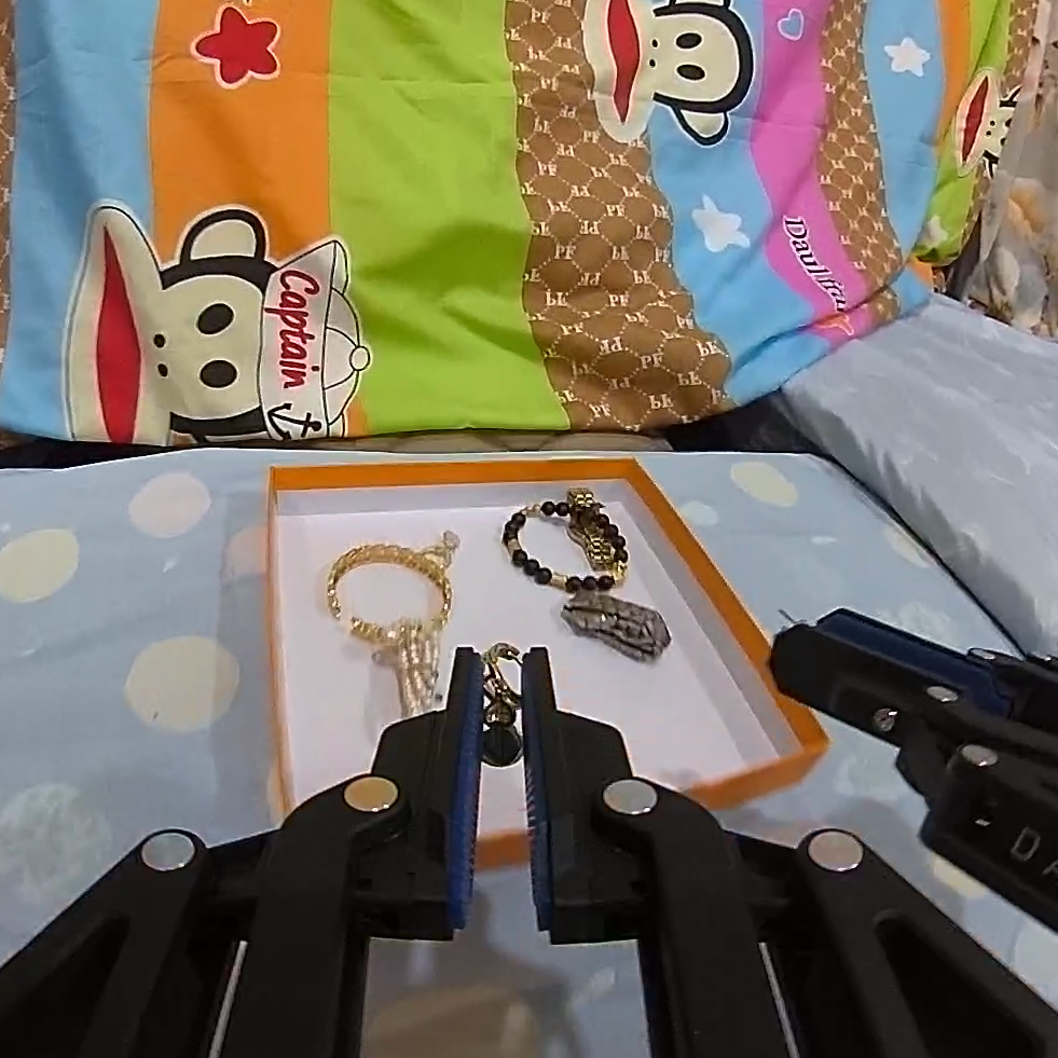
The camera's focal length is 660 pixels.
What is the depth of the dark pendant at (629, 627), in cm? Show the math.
Actual size: about 5.1 cm
Opposite edges: (569, 600), (668, 645)
Size in the image = sqrt((668 - 569)^2 + (645 - 600)^2) = 109 px
Depth = focal length * actual size / size in the image = 660 * 5.1 / 109 = 30.9 cm
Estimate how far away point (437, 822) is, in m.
0.07
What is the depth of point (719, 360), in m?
0.49
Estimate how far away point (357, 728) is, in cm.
24.8
